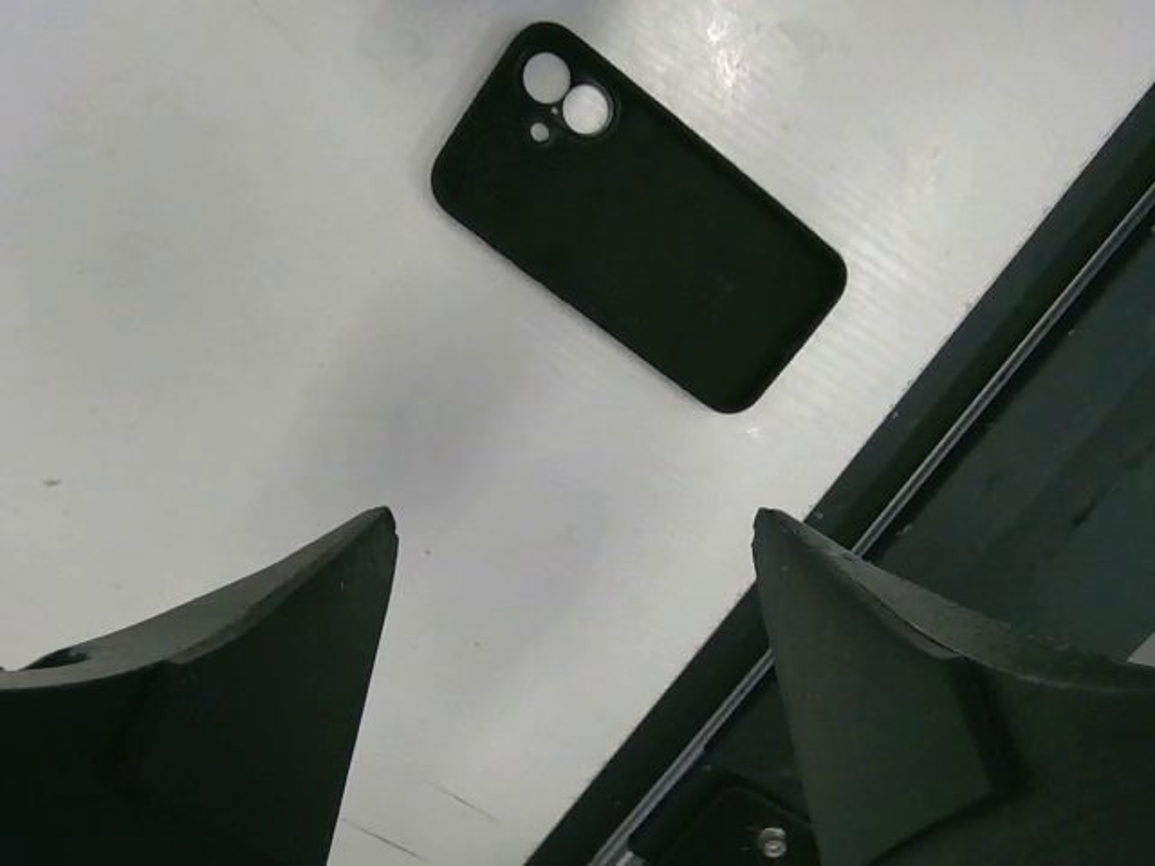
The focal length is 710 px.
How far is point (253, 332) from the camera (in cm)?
27.5
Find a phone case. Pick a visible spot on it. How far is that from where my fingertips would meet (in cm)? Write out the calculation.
Where the fingertips would meet: at (574, 525), depth ≈ 14.9 cm
Phone case: at (632, 217), depth ≈ 26.5 cm
Forward = object depth − fingertip depth = 26.5 − 14.9 = 11.6 cm
Right of the fingertips ≈ 2.0 cm
Down from the fingertips ≈ -10.2 cm
Total distance = √(forward² + right² + down²) = √(11.6² + 2.0² + (-10.2)²) = 15.6 cm
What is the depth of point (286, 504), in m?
0.29
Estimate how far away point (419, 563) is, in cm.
30.3
